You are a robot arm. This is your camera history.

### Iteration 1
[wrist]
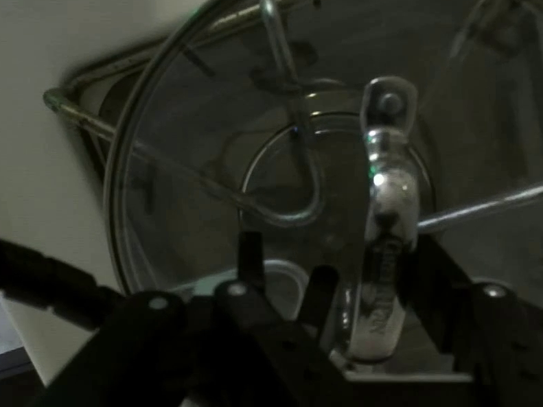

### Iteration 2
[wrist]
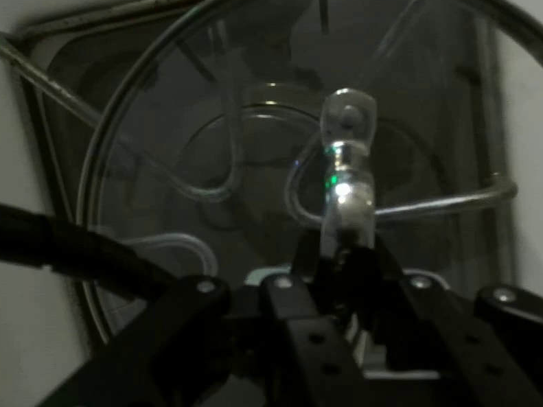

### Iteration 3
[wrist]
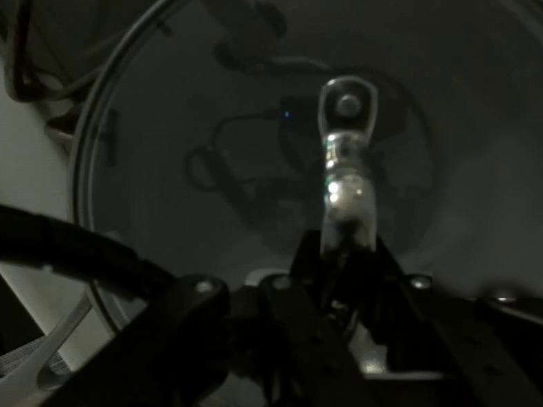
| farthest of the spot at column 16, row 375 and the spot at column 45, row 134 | the spot at column 45, row 134 |
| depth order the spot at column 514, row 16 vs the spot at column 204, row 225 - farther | the spot at column 204, row 225 |
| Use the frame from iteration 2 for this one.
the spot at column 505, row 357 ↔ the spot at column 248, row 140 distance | 6.3 in |
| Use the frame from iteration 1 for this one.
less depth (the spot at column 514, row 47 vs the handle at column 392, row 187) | the handle at column 392, row 187 |
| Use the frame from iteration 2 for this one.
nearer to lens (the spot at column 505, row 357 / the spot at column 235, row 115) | the spot at column 505, row 357 |
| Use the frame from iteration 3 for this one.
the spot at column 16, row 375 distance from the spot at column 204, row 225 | 3.8 in |
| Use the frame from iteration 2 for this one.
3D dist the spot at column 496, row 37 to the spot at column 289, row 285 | 6.3 in |
